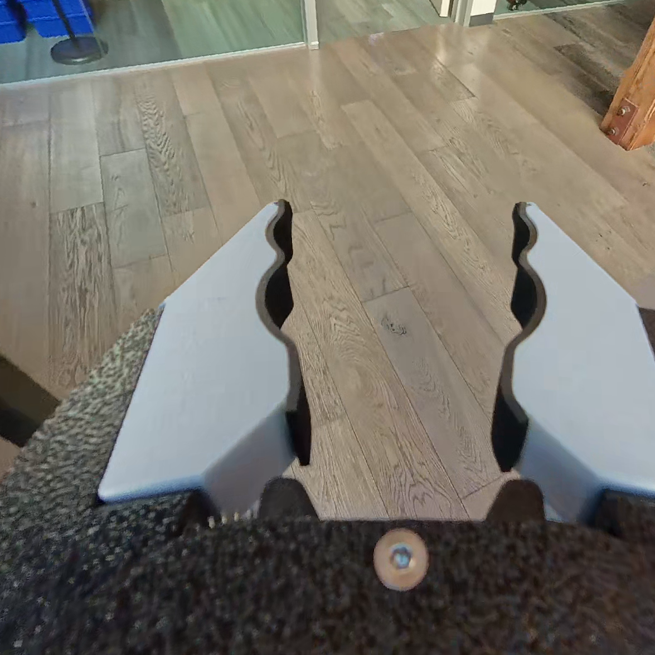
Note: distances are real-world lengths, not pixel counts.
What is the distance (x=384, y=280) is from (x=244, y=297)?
1.368 meters

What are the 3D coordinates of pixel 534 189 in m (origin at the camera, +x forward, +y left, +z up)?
(1.618, -0.832, 0.556)

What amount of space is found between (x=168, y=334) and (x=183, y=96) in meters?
2.305

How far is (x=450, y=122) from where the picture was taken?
6.133 ft

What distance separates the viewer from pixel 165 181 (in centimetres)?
174.0

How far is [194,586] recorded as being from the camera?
0.056m

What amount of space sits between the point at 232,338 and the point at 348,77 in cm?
237.2

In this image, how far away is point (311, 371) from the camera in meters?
1.304

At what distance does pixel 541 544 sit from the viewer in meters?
0.053

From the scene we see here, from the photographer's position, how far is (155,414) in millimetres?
79

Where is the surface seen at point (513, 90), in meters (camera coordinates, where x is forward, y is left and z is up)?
(1.995, -0.947, 1.217)

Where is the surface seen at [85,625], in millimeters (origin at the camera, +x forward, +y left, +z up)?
(57, 24, -29)

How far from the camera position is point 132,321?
4.684ft

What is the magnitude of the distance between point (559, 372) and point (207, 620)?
5.9 centimetres

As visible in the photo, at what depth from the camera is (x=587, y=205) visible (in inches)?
61.12

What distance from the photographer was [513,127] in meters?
1.829
